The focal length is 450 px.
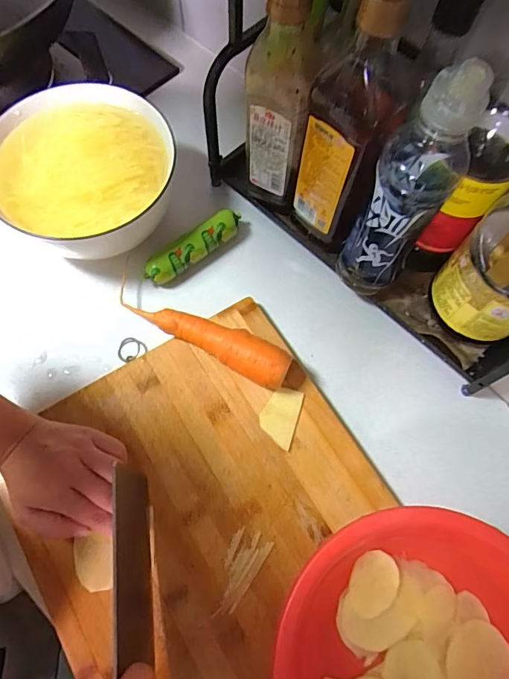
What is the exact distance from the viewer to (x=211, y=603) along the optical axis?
38.6 cm

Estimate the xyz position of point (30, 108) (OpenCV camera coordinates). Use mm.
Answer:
(-250, -258, 500)

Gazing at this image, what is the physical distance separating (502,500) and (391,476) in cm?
11.1

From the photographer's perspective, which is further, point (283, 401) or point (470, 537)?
point (283, 401)

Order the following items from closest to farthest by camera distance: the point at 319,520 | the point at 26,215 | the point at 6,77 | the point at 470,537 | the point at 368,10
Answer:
the point at 368,10
the point at 470,537
the point at 319,520
the point at 26,215
the point at 6,77

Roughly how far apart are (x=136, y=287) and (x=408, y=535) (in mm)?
368

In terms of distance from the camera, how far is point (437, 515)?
0.356 metres

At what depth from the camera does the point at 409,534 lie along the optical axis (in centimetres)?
36.8

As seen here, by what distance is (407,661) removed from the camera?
1.191ft

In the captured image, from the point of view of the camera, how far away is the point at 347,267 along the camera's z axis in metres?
0.476

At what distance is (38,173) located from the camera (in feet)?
1.603

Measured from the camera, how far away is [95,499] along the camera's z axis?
0.374m

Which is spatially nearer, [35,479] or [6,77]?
[35,479]

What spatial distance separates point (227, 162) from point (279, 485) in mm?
392

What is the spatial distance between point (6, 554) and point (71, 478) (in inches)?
4.50

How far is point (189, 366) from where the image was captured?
1.522ft

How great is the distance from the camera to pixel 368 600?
1.217 feet

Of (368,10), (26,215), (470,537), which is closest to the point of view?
(368,10)

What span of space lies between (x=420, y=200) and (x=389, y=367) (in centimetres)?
19.1

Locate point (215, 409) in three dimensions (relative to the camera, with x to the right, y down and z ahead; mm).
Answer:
(-39, 70, 448)

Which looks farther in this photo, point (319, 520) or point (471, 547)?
point (319, 520)

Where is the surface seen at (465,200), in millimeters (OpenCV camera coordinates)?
(189, -124, 401)
